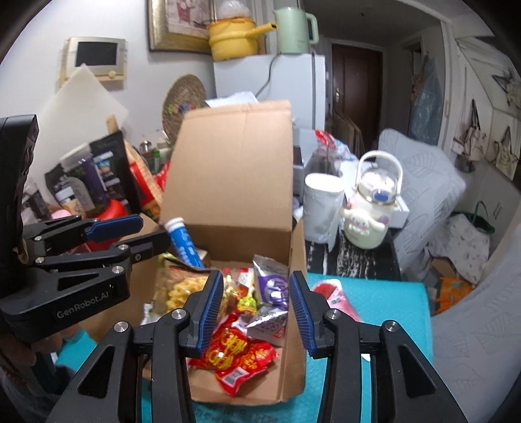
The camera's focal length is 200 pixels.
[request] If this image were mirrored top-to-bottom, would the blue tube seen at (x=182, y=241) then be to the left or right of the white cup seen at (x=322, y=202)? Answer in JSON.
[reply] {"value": "left"}
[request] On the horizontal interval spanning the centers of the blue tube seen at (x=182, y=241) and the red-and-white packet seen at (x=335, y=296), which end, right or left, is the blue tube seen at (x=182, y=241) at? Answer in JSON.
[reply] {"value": "left"}
